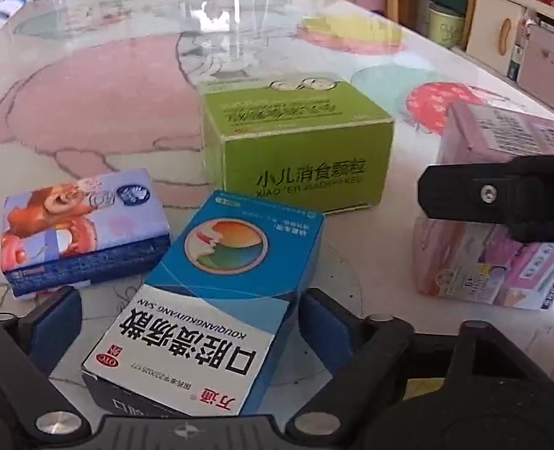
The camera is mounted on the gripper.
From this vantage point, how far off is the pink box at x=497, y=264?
Around 17.6 cm
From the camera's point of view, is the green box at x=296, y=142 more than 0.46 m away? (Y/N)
N
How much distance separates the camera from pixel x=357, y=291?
Around 20.0 cm
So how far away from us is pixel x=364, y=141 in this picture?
Around 21.8 cm
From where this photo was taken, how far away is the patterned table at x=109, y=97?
Around 35.1 cm
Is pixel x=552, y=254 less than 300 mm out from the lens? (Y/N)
Y
